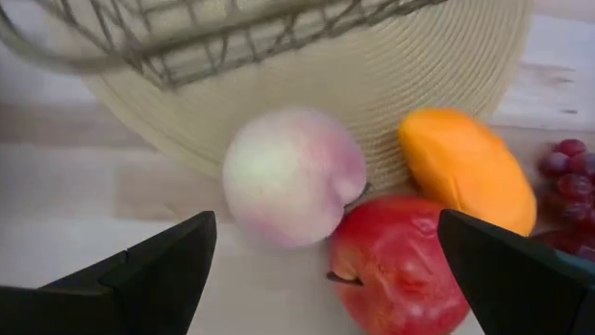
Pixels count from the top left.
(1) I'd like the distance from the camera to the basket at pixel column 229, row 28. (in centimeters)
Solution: 20.6
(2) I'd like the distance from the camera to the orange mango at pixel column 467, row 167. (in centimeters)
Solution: 18.0
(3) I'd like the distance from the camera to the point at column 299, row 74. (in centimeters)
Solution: 21.4
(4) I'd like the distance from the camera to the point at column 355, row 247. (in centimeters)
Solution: 15.9
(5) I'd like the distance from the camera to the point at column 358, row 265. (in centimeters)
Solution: 15.6
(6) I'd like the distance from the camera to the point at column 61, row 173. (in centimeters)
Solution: 18.3
